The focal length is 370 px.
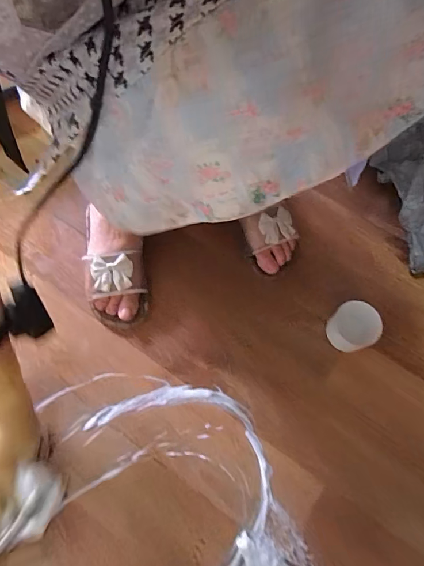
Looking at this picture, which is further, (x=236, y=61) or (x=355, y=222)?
(x=355, y=222)

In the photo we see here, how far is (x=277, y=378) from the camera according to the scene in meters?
0.525

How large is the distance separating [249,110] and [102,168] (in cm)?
11.9

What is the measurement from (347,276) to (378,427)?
230 mm

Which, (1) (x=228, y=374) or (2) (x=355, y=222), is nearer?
(1) (x=228, y=374)

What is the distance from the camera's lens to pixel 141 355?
532 mm

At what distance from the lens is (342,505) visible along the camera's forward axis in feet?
1.525

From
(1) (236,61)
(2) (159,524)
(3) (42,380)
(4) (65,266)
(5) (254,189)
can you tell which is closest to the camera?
(1) (236,61)

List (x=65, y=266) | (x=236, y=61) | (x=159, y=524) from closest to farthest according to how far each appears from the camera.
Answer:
(x=236, y=61) → (x=159, y=524) → (x=65, y=266)

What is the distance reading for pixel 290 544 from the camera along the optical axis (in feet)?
1.443

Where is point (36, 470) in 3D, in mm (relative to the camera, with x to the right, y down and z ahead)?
(-210, 226, 442)

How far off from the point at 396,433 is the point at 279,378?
0.572ft

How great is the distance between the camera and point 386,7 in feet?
0.753

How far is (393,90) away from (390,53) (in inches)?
0.84

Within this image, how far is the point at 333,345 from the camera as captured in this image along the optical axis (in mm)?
534

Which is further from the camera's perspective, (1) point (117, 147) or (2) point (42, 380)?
(2) point (42, 380)

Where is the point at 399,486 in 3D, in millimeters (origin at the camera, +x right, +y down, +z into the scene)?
(249, 269, 473)

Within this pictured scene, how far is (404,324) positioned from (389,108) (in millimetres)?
400

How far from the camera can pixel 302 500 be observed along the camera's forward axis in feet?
1.521

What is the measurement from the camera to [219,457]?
0.479 metres

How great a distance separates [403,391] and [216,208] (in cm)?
43.1

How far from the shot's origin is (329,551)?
17.39 inches

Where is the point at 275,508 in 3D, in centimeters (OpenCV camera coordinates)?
(8.1, 28.5, 45.5)
